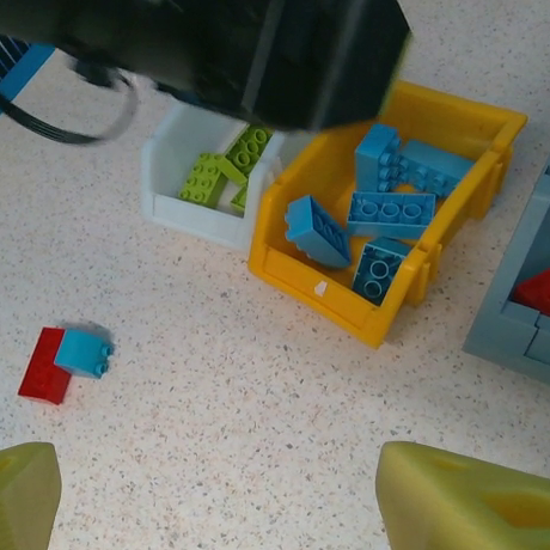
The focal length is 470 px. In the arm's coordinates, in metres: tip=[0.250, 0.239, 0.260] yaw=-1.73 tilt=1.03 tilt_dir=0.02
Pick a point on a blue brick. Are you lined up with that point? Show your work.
Blue brick: at (81, 352)
Going straight down, the gripper lands at: (329, 538)
Error right in the picture ≈ -0.183 m
Error up in the picture ≈ 0.142 m
Picture right, in the arm's axes = (cos(yaw), sin(yaw)) = (cos(-1.73), sin(-1.73)) = (-0.159, -0.987)
Picture up, in the arm's axes = (-sin(yaw), cos(yaw)) = (0.987, -0.159)
Move = error right * picture right + error up * picture up = -0.183 * (-0.159, -0.987) + 0.142 * (0.987, -0.159) = (0.169, 0.158) m
Target = tip + move = (0.250, 0.239) + (0.169, 0.158) = (0.419, 0.397) m
Length of the move = sqrt(0.169^2 + 0.158^2) = 0.231 m
Lined up (within 0.02 m)? 0.231 >= 0.02, so no
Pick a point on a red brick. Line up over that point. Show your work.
Red brick: at (44, 366)
Going straight down, the gripper lands at: (329, 538)
Error right in the picture ≈ -0.219 m
Error up in the picture ≈ 0.135 m
Picture right, in the arm's axes = (cos(yaw), sin(yaw)) = (cos(-1.73), sin(-1.73)) = (-0.159, -0.987)
Picture up, in the arm's axes = (-sin(yaw), cos(yaw)) = (0.987, -0.159)
Move = error right * picture right + error up * picture up = -0.219 * (-0.159, -0.987) + 0.135 * (0.987, -0.159) = (0.168, 0.195) m
Target = tip + move = (0.250, 0.239) + (0.168, 0.195) = (0.418, 0.434) m
Length of the move = sqrt(0.168^2 + 0.195^2) = 0.257 m
Lined up already (within 0.02 m)? 0.257 >= 0.02, so no
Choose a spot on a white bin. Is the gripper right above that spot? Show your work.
White bin: at (184, 212)
Going straight down, the gripper lands at: (329, 538)
Error right in the picture ≈ -0.086 m
Error up in the picture ≈ 0.253 m
Picture right, in the arm's axes = (cos(yaw), sin(yaw)) = (cos(-1.73), sin(-1.73)) = (-0.159, -0.987)
Picture up, in the arm's axes = (-sin(yaw), cos(yaw)) = (0.987, -0.159)
Move = error right * picture right + error up * picture up = -0.086 * (-0.159, -0.987) + 0.253 * (0.987, -0.159) = (0.263, 0.045) m
Target = tip + move = (0.250, 0.239) + (0.263, 0.045) = (0.513, 0.284) m
Length of the move = sqrt(0.263^2 + 0.045^2) = 0.267 m
Lined up (within 0.02 m)? 0.267 >= 0.02, so no
